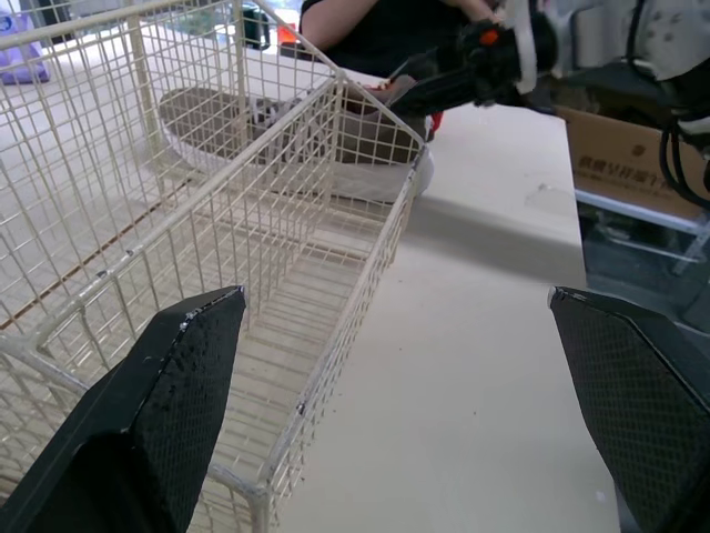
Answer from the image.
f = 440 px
[request] Camera distance of the spot at pixel (454,265), in inches? Use a full sentence.
[reply] The camera is separated from the spot at pixel (454,265) by 14.1 inches.
[request] Give me the depth of the spot at pixel (495,458). [inches] Use a full sentence.
[reply] The picture puts the spot at pixel (495,458) at a depth of 9.3 inches.
[request] How far are the spot at pixel (310,332) and the spot at pixel (454,265) from each other, in inches? Use a full sentence.
[reply] As the crow flies, the spot at pixel (310,332) to the spot at pixel (454,265) is 5.4 inches.
[request] How far is the spot at pixel (492,49) from the spot at pixel (617,414), in inches? Use a full sentence.
[reply] The actual distance between the spot at pixel (492,49) and the spot at pixel (617,414) is close to 12.4 inches.
[request] Where along the depth axis is the spot at pixel (480,207), counting from the camera, in inches? Tell me briefly.
[reply] The spot at pixel (480,207) sits 17.1 inches from the camera.
[request] How much distance separates the camera from the spot at pixel (492,49), in inches? Use a full sentence.
[reply] The spot at pixel (492,49) has a depth from the camera of 12.7 inches.
